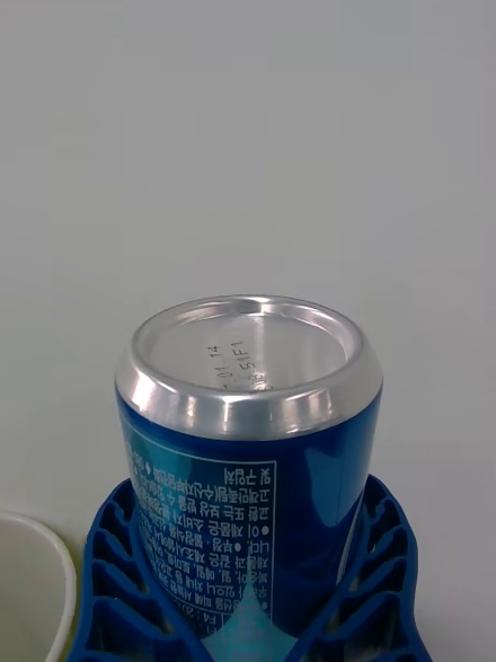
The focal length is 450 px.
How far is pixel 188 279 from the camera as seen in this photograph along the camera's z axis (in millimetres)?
231

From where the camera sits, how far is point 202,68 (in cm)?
20.2

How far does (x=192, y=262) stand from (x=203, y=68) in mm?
90

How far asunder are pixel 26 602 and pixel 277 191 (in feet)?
1.153

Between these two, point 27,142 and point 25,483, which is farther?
point 25,483

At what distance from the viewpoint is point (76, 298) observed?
256 millimetres

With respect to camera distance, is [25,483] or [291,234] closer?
[291,234]

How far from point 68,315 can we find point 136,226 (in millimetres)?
74

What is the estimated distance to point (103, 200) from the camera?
232 millimetres

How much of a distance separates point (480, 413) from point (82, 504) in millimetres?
266

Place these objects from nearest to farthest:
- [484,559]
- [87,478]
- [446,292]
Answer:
1. [446,292]
2. [484,559]
3. [87,478]

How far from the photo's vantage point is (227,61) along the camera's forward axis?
0.199 m

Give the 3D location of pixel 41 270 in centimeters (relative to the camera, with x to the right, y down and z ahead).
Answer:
(-12.1, -3.6, 25.7)

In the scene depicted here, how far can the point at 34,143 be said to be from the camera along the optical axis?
0.234 metres

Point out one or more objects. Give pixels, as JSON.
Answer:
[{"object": "can", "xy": [244, 474]}]

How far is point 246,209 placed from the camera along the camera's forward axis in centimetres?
21.1

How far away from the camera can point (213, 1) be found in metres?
0.197

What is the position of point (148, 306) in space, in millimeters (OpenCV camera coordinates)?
(-55, -14, 243)
